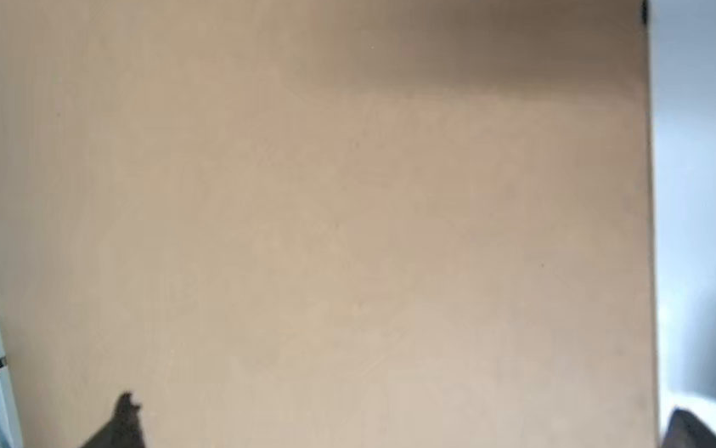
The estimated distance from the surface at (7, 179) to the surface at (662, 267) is 27.0 centimeters.
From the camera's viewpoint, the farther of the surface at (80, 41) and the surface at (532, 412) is the surface at (80, 41).
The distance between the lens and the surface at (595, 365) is 12.6 centimeters.
